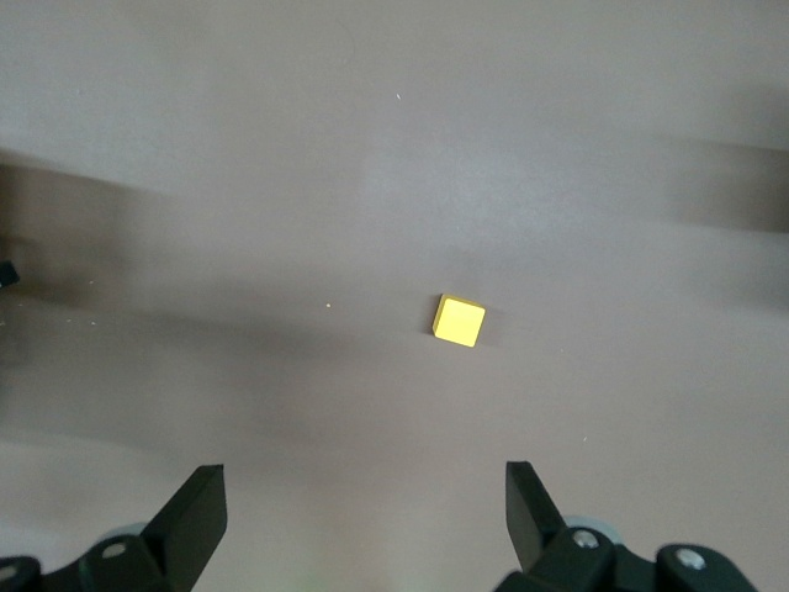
[request] which way to nudge the arm for the yellow block, left or right
[reply] Right
[request] how far ahead of the gripper tips is the yellow block along its axis
(Unit: millimetres)
[reply] 411 millimetres
